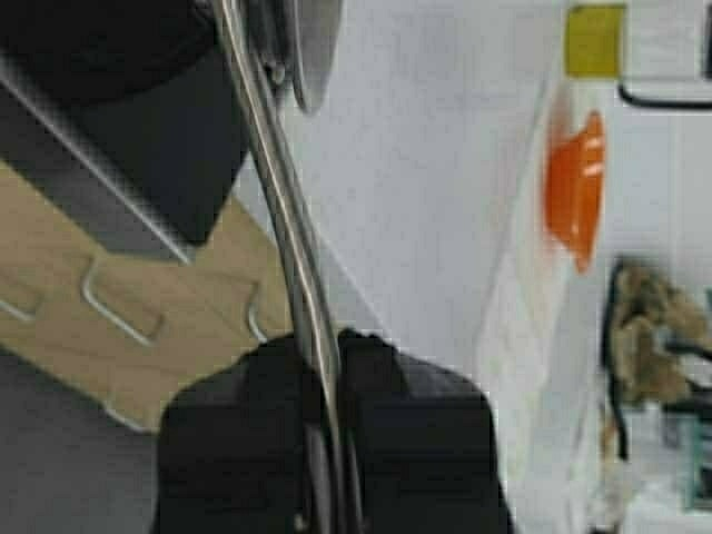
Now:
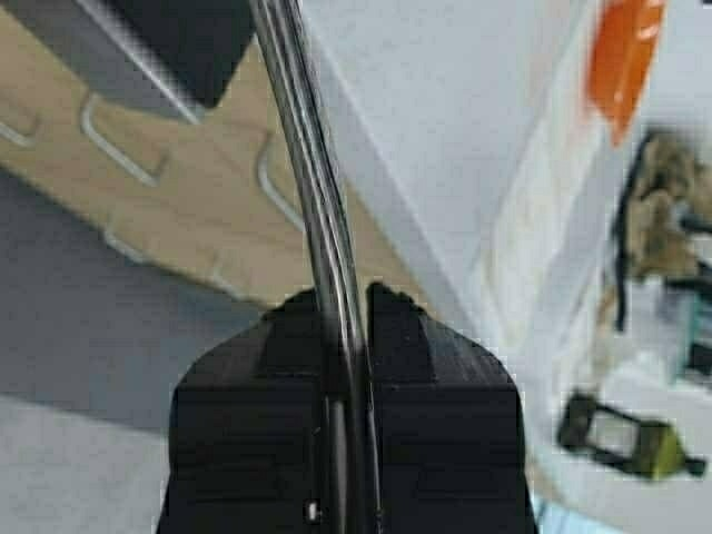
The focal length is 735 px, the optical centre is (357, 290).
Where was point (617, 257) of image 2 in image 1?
[609, 385]
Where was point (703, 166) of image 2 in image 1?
[675, 290]
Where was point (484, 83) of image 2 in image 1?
[446, 222]
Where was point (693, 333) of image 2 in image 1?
[699, 458]
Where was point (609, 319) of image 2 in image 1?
[612, 451]
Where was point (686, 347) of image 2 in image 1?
[695, 473]
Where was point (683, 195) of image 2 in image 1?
[662, 319]
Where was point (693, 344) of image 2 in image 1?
[701, 469]
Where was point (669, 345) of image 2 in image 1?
[677, 472]
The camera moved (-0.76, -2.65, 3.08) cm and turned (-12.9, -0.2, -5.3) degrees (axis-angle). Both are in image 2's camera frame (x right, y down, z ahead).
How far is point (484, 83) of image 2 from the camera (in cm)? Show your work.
Same point in image 1: (446, 222)
Lens distortion: small
With the camera's turn undone = (446, 222) rotated by (12.9, 0.2, 5.3) degrees = (467, 58)
Disparity in y = 58 - 83 = -25 px
Pixels from centre = 58 - 290 = -232 px
Depth = (focal length * move down - pixels from centre * move ahead) / disparity = (735 * (-2.65) - (-232) * 3.08) / (-25) = (-1947.75 - (-714.56)) / (-25) = -1233.19 / (-25) = 49.3 cm
